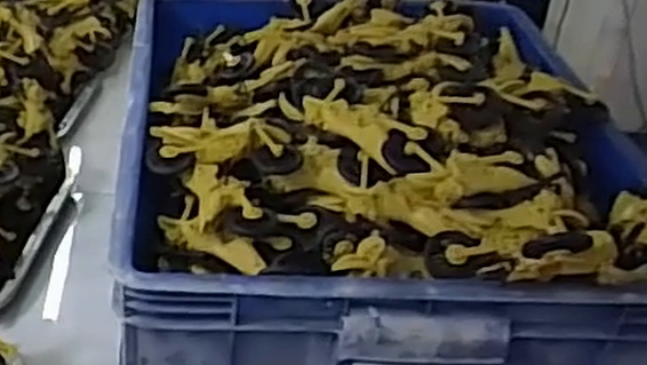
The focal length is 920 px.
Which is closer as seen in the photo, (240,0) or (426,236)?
(426,236)

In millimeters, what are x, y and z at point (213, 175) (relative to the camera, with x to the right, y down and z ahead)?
(-84, -5, 698)

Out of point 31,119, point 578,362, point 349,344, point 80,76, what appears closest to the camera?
point 349,344

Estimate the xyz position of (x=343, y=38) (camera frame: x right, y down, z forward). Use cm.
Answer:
(1.6, -12.7, 83.7)

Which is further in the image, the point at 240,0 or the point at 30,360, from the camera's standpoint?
the point at 240,0

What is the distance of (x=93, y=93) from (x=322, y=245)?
53.0cm

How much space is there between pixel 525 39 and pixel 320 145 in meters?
0.326

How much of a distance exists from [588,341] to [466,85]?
229 mm

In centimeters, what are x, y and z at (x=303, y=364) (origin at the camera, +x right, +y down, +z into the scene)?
(-1.4, 12.6, 63.3)

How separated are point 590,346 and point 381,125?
0.212 metres

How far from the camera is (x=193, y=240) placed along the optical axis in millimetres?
659

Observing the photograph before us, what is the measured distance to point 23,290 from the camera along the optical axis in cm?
75.0

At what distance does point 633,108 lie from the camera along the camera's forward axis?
2.622 meters

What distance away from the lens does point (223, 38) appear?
3.129ft

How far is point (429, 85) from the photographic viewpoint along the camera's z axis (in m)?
0.774

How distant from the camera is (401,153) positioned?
67.0 cm

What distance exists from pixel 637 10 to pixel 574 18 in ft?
0.834

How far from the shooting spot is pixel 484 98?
2.408ft

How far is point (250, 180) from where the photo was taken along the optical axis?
703mm

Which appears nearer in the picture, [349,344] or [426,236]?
[349,344]

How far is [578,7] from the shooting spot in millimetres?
2844

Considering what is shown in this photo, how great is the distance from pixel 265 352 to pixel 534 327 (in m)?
0.179

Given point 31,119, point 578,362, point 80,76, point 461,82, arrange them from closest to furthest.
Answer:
point 578,362 → point 461,82 → point 31,119 → point 80,76
